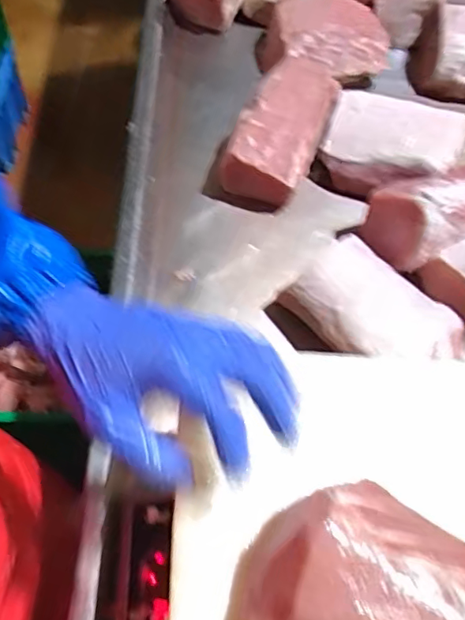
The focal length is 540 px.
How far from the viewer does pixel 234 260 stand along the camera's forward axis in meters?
0.66

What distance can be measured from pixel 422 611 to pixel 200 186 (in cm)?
55.6

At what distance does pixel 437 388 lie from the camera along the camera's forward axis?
0.47 m

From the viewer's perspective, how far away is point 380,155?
2.320 ft

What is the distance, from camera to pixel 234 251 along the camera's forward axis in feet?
2.19

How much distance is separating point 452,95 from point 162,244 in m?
0.45

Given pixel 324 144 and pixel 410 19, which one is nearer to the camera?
pixel 324 144

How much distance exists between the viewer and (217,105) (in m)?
0.78

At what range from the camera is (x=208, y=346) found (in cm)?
30.5

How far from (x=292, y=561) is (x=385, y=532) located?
0.06 metres

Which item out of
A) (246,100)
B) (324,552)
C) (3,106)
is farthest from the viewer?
(3,106)

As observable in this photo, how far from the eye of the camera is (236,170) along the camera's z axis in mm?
687

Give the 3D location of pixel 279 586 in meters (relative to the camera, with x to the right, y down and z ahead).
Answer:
(0.028, 0.163, 0.302)

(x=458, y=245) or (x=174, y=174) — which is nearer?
(x=458, y=245)

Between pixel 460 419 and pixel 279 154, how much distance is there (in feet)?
1.22

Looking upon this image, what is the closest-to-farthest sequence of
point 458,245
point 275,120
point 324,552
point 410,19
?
point 324,552, point 458,245, point 275,120, point 410,19

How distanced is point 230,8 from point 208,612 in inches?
31.66

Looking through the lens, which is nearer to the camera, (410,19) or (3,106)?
(410,19)

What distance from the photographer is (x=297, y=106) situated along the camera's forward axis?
2.394 feet

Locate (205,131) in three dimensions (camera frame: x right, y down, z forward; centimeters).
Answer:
(-4.1, -23.5, 77.6)

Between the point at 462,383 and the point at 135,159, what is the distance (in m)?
0.46

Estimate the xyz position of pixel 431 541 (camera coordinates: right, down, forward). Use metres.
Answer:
(0.120, 0.141, 0.325)

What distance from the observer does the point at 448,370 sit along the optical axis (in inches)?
18.48
